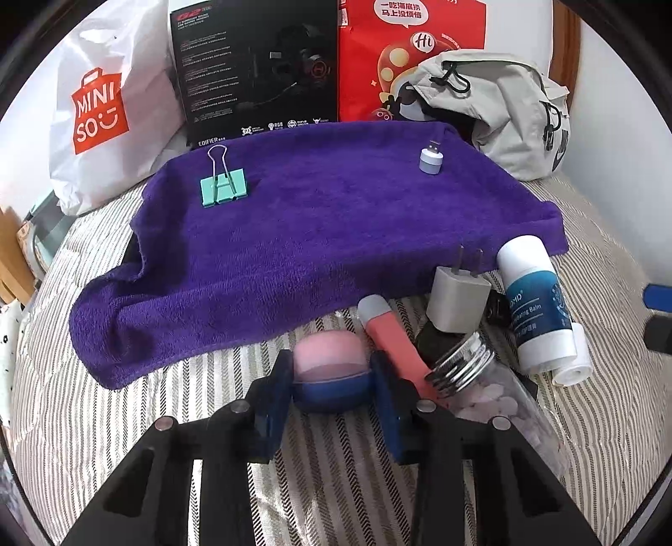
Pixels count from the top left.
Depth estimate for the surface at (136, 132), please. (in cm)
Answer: About 19.8 centimetres
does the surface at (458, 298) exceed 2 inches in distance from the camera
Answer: Yes
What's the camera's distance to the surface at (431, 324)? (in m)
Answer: About 0.128 metres
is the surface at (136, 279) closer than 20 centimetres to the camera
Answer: Yes
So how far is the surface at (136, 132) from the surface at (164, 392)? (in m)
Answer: About 0.297 metres
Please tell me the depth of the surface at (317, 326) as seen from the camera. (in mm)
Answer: About 139 millimetres
